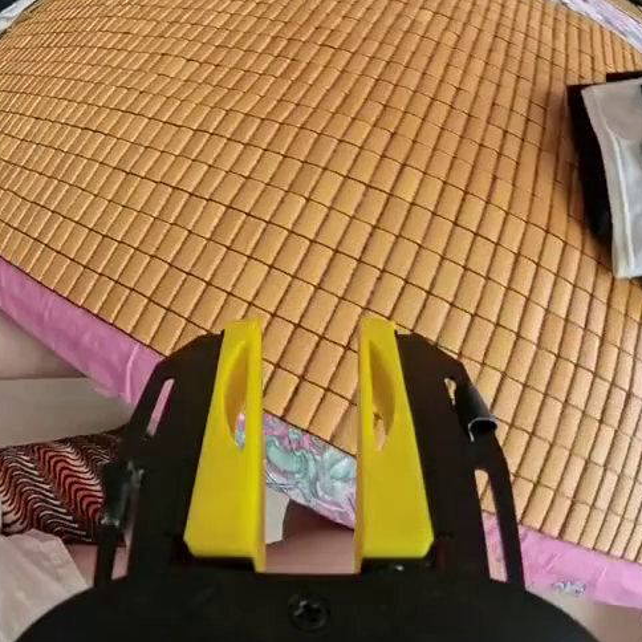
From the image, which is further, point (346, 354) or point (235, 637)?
point (346, 354)

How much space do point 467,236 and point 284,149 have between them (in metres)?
0.20

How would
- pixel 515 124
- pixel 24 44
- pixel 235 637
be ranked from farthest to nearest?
pixel 24 44
pixel 515 124
pixel 235 637

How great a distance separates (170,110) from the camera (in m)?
0.38

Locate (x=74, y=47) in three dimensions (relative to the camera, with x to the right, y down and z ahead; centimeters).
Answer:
(-40.6, -45.6, 43.4)

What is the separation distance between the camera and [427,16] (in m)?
0.41

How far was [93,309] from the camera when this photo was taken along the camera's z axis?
1.071ft

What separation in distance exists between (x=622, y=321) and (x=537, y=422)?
146 mm

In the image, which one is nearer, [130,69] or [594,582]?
[594,582]

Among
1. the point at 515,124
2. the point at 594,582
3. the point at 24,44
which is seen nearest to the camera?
the point at 594,582

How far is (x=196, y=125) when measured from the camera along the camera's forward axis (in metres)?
0.38

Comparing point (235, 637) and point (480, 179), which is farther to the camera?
point (480, 179)

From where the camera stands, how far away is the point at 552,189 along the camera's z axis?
0.34 m

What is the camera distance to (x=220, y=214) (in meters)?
0.34

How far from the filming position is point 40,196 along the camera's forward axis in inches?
14.29

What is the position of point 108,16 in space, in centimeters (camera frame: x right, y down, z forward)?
(-36.2, -52.4, 44.6)

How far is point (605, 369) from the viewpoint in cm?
29.7

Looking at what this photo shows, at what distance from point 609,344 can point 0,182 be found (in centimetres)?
75.8

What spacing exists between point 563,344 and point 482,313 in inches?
3.46

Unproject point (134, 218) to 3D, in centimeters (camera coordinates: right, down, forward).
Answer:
(-19.5, -10.8, 35.1)

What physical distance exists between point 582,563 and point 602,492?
7.3cm

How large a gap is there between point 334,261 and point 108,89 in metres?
0.41

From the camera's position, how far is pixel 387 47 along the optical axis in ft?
1.30
